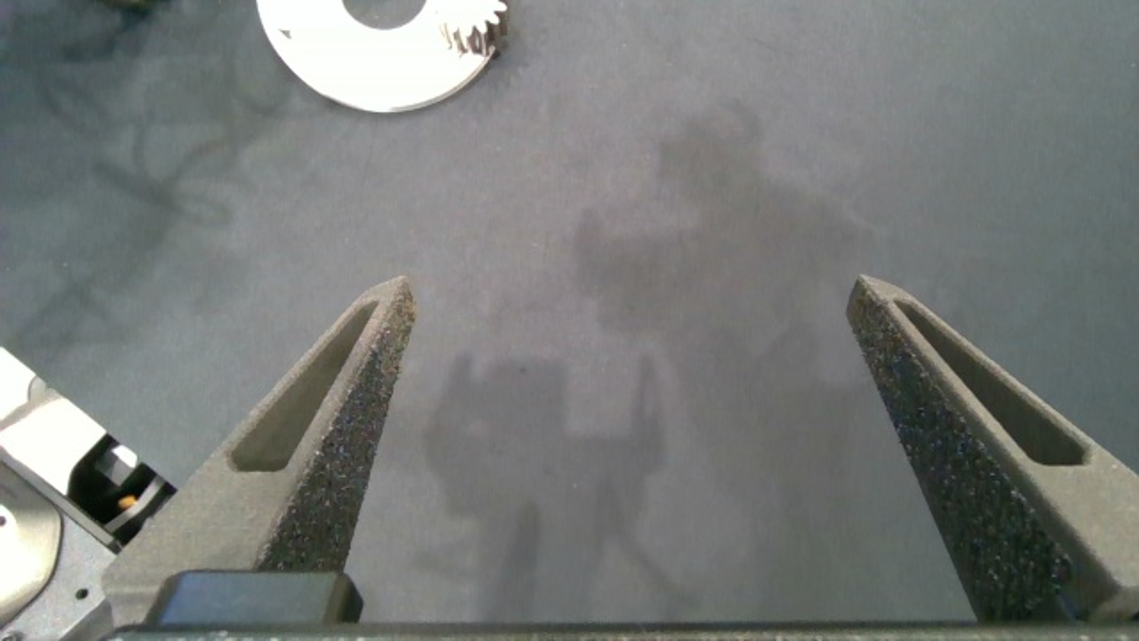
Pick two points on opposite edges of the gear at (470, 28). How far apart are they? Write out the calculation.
Real size ~ 3.5 cm
Edge pixels: (440, 28), (506, 28)
Size in the image = 506 - 440 = 66 px
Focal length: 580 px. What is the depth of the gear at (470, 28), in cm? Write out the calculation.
Distance from the camera = focal length * real size / size in the image = 580 * 3.5 / 66 = 30.8 cm
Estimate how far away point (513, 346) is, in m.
0.324
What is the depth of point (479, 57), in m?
0.324
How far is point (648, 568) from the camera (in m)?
0.323
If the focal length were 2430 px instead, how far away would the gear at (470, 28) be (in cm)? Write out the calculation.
Distance from the camera = focal length * real size / size in the image = 2430 * 3.5 / 66 = 128.9 cm
